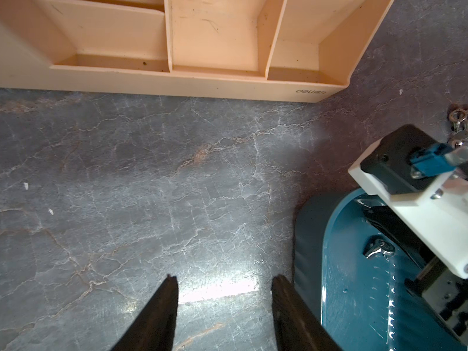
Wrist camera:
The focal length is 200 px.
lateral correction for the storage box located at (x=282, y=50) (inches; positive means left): -2.5
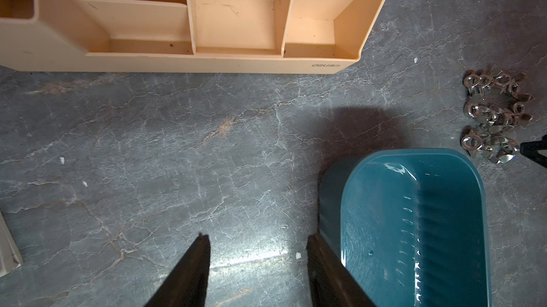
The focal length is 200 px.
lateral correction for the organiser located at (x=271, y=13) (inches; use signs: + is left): -0.5
